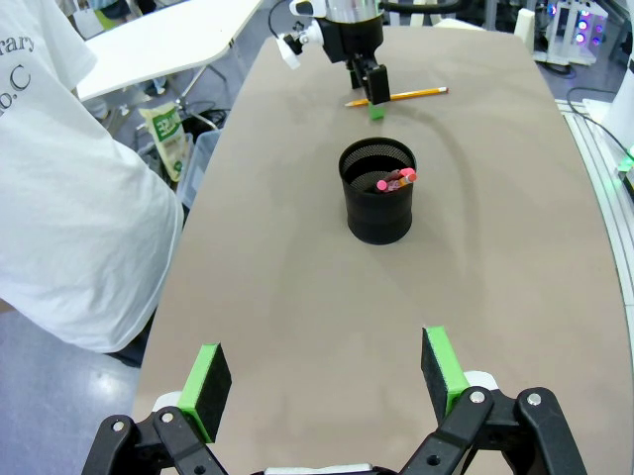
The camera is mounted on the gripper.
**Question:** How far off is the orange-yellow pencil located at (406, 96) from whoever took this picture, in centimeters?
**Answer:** It's roughly 56.3cm from the lens.

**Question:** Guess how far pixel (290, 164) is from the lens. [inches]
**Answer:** Its depth is about 20.7in.

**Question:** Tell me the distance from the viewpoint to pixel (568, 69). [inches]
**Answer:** The camera is 72.3in from pixel (568, 69).

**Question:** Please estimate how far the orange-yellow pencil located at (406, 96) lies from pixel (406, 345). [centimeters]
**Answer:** Just about 41.5cm.

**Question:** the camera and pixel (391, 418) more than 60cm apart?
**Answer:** No.

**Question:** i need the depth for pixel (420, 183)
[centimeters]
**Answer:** About 47.0cm from the camera.

